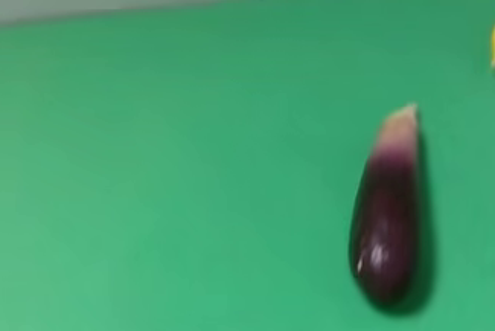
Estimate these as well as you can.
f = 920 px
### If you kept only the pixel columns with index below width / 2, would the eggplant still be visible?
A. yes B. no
B

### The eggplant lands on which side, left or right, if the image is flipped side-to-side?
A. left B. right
A

